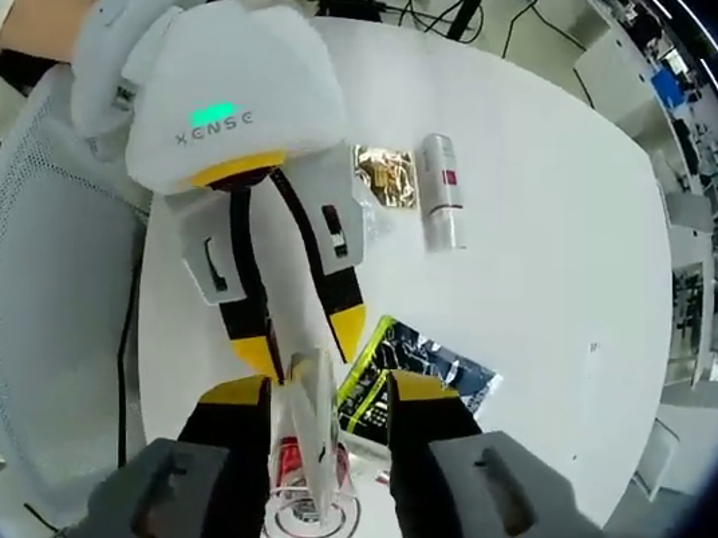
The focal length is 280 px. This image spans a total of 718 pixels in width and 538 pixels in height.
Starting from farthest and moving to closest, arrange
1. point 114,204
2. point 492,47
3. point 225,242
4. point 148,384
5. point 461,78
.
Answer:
1. point 492,47
2. point 461,78
3. point 114,204
4. point 148,384
5. point 225,242

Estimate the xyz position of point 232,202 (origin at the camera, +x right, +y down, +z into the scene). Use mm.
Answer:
(-57, -30, 116)

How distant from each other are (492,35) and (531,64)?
354mm

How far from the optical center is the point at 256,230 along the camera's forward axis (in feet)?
0.810

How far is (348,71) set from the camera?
285 millimetres

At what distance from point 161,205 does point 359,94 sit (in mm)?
252

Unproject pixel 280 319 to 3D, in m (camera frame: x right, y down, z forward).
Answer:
(-0.069, 0.045, 0.242)

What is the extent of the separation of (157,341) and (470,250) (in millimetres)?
330

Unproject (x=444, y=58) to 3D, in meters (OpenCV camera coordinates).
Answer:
(0.135, -0.305, 0.318)

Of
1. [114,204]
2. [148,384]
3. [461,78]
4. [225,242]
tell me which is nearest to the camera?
[225,242]

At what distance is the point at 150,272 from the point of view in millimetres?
222

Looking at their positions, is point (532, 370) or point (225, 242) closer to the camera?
point (225, 242)

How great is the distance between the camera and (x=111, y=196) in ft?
0.759

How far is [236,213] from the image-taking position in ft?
0.391

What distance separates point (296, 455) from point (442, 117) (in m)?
0.357

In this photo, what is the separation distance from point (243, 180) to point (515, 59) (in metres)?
2.223

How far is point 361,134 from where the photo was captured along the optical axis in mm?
276

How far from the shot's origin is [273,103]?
51mm

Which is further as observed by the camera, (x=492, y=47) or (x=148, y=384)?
(x=492, y=47)

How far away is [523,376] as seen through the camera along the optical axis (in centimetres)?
28.1

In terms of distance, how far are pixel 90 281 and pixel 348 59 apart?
0.408 m

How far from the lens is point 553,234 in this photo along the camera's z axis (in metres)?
0.312

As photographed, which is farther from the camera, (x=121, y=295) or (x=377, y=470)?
(x=121, y=295)
